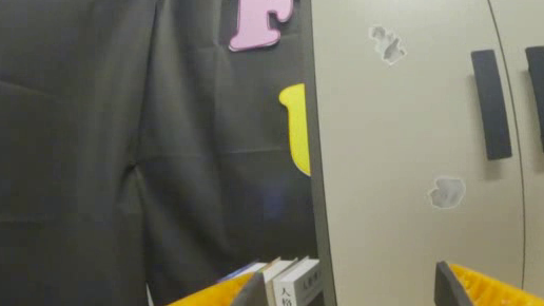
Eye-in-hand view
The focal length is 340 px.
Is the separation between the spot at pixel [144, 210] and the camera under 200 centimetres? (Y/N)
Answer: Y.
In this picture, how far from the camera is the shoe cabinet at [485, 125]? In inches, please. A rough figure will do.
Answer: Close to 13 inches.
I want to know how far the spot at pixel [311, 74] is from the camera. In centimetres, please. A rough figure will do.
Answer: It's 45 centimetres away.
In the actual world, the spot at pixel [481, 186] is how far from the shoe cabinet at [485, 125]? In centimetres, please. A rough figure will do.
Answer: It comes to 9 centimetres.
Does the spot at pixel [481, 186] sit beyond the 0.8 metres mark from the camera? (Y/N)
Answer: N.
